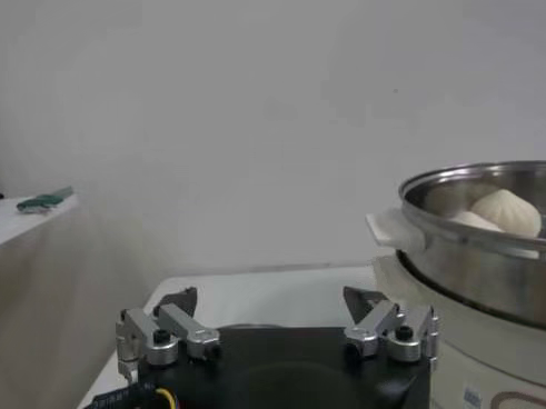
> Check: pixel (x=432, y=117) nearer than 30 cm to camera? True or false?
False
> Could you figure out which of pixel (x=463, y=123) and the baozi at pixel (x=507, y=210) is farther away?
It's pixel (x=463, y=123).
